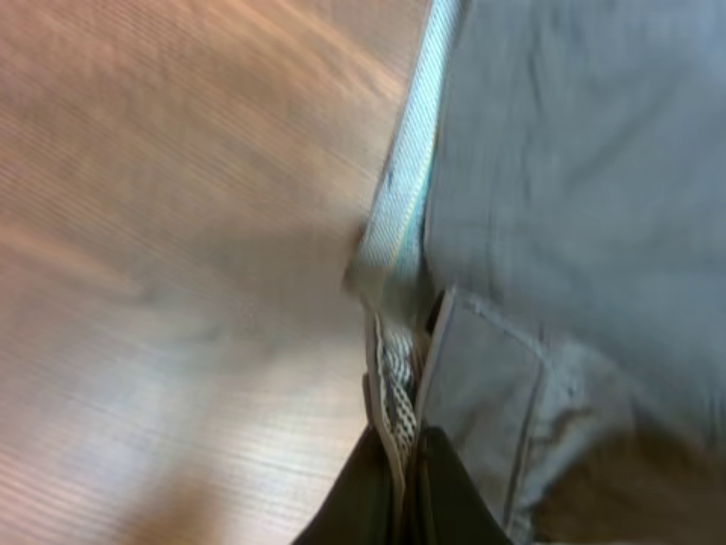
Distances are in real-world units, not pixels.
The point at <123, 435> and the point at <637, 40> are 0.357 metres apart.
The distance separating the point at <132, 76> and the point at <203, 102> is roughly 0.034 metres.
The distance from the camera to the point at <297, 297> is 0.273 metres.
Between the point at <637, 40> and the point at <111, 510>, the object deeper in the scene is the point at <111, 510>.
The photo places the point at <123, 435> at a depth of 0.285 metres.
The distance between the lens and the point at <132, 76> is 0.244 metres.
